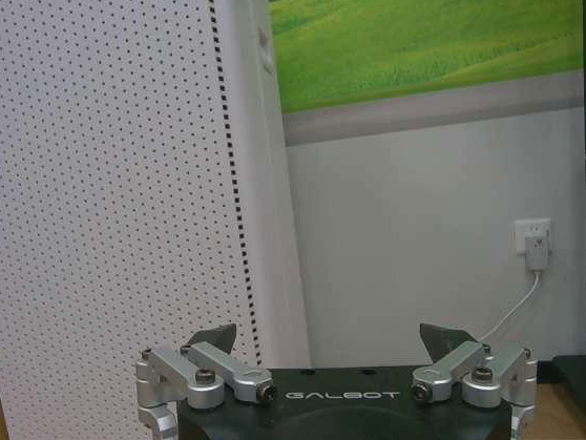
**Question:** Looking at this photo, what's the depth of the spot at pixel (248, 101)? I need it in mm. Leave out the unit.
**Answer:** 658

**Question:** i need the depth for the spot at pixel (189, 197)
I need it in mm. Leave out the unit.
**Answer:** 653

**Question:** Going by depth from the camera, is the spot at pixel (105, 104) the nearer one relative to the spot at pixel (442, 53)? Write 1 for yes and 0 for no.
**Answer:** 1

